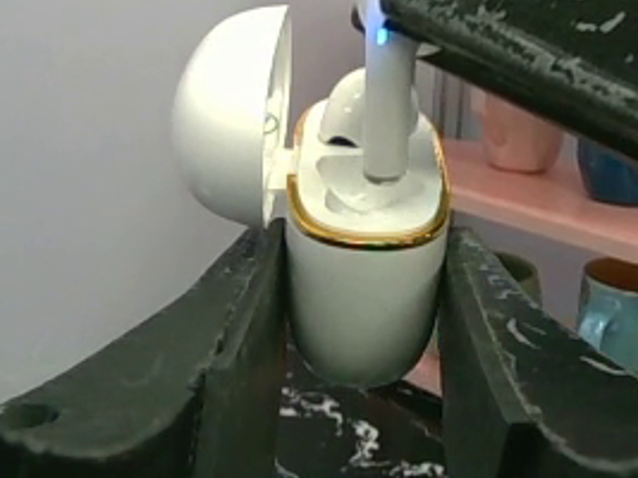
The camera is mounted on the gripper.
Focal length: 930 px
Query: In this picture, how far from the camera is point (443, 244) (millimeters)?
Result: ~127 mm
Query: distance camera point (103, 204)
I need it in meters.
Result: ~0.799 m
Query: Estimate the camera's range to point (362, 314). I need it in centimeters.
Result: ~12.5 cm
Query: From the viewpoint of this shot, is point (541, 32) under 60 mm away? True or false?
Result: false
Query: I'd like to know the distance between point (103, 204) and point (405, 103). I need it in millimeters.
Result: ~704 mm
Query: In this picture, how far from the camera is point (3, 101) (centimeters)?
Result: ~70.9 cm
